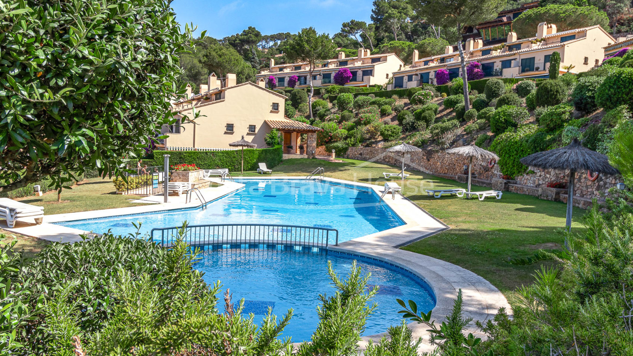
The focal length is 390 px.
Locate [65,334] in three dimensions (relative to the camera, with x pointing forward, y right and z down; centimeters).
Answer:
(233, -150, 93)

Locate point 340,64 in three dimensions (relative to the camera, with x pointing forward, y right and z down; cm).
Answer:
(6423, 385, -1845)

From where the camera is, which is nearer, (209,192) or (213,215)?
(213,215)

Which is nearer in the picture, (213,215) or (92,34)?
(92,34)

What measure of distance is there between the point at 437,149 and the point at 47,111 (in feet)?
100

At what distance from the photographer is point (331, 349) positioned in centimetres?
204

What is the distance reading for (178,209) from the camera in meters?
17.0

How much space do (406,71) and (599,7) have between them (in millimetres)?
29283

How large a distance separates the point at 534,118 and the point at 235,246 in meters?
22.9

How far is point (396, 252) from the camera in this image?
433 inches

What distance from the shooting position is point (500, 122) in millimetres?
26627

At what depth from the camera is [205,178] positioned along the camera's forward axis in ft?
89.6

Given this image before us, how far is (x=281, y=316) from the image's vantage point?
336 inches

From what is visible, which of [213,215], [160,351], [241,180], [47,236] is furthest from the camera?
[241,180]

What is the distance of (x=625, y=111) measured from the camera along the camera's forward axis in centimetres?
1802

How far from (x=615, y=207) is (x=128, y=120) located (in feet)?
23.0

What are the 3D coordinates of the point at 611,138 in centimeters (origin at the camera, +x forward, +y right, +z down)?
(1674, 1237, -164)

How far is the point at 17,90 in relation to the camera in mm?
2792

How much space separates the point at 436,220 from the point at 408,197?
6.31 m

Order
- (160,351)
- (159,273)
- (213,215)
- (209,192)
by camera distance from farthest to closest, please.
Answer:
(209,192)
(213,215)
(159,273)
(160,351)

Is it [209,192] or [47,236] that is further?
[209,192]

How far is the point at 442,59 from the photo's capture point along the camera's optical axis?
5251 centimetres

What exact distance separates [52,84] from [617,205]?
753cm
